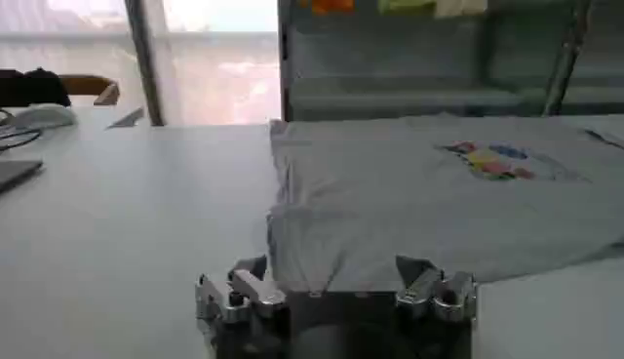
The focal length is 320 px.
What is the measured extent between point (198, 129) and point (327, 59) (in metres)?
1.00

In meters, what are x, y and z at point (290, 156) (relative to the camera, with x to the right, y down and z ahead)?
(-0.034, -0.040, 0.479)

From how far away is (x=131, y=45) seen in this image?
1.59 meters

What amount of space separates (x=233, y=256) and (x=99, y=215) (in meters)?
0.17

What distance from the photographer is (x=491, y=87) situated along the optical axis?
4.491ft

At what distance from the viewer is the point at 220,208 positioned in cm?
34.5

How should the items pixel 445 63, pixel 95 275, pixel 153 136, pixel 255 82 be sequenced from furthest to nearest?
pixel 255 82 → pixel 445 63 → pixel 153 136 → pixel 95 275

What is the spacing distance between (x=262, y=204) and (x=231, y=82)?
1472 mm

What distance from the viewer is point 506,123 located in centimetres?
64.7

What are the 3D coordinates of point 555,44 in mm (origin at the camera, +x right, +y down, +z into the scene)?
(1110, -637, 1461)

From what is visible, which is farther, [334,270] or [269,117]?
[269,117]

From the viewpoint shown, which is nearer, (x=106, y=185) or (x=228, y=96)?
(x=106, y=185)

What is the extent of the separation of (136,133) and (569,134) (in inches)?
31.19

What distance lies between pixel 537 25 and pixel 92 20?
207.4 centimetres

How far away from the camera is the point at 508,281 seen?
0.805 ft

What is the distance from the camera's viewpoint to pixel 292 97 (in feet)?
3.84

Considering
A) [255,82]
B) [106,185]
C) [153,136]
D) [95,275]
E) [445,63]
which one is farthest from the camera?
[255,82]

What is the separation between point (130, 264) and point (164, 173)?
190mm

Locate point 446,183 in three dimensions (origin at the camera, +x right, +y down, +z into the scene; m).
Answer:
(0.164, 0.000, 0.395)

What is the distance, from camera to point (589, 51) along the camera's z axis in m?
1.54

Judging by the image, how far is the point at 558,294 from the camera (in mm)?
233

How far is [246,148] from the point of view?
50.8 centimetres

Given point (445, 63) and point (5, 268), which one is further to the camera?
point (445, 63)
